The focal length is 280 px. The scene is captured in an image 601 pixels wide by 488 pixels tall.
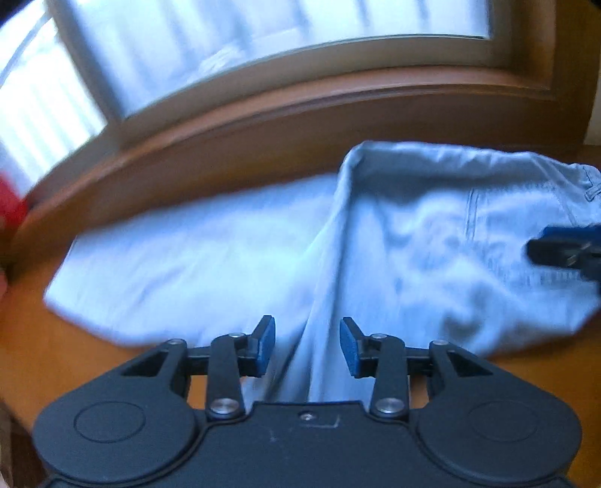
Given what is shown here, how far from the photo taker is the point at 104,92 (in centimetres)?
34.5

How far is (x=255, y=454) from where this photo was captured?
45 millimetres

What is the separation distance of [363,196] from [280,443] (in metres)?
0.264

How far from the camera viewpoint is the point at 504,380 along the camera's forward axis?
0.197 feet

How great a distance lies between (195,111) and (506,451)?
516 mm

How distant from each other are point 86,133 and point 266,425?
0.700 metres

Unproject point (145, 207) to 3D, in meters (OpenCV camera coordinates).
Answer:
(-0.276, -0.081, 0.418)

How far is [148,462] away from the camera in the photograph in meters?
0.036

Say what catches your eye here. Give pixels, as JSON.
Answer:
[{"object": "denim", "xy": [323, 300]}, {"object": "wooden window sill", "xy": [301, 113]}]

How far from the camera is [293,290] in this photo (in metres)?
0.244

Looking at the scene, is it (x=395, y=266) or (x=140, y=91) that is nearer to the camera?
(x=395, y=266)

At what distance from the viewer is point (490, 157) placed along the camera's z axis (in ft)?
0.785

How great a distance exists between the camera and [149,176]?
1.253 ft

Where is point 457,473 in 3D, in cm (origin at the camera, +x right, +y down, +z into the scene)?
(2.8, 4.1, 3.5)

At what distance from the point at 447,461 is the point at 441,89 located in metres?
0.366

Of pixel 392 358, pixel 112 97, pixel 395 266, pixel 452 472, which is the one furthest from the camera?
pixel 112 97

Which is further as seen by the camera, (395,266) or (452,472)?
(395,266)

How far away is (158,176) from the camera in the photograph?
0.382 m
